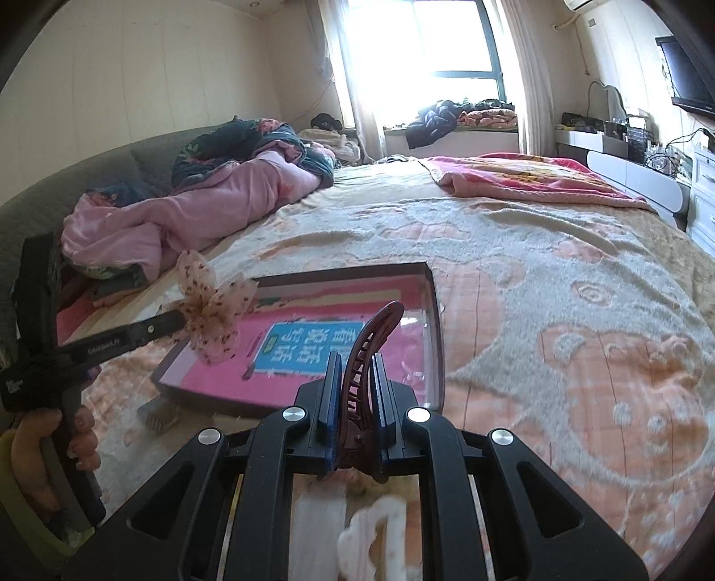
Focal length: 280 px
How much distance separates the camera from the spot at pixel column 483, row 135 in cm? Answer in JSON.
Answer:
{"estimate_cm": 215.9}
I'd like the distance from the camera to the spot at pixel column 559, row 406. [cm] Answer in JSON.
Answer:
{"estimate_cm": 17.0}
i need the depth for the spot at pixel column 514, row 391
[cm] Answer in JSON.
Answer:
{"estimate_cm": 20.1}
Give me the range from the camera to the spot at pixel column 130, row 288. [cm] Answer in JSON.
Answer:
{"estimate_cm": 59.9}
